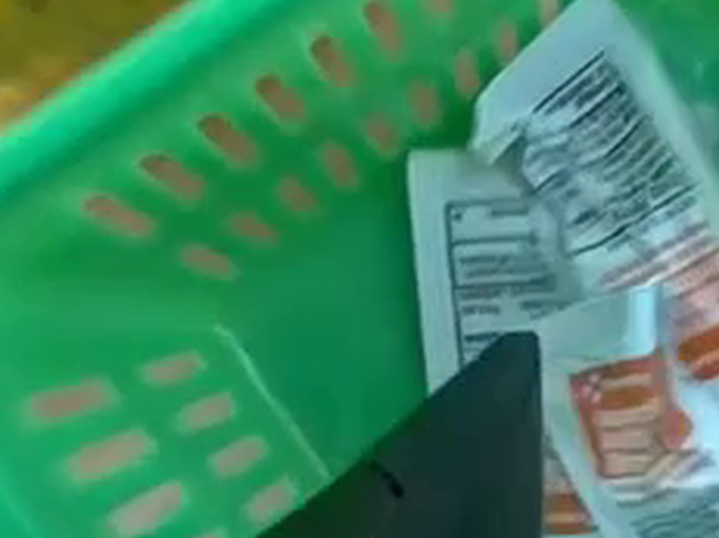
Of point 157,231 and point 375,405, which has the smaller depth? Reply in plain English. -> Point 157,231 sits closer.
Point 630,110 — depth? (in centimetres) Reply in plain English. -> Roughly 13.2 centimeters from the viewpoint.
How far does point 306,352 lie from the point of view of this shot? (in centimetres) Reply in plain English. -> Roughly 15.2 centimeters.
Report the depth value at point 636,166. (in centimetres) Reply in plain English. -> Estimated at 13.1 centimeters.
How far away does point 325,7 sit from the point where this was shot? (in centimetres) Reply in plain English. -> 10.5 centimeters.
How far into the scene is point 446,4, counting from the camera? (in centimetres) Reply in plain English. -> Roughly 11.8 centimeters from the viewpoint.
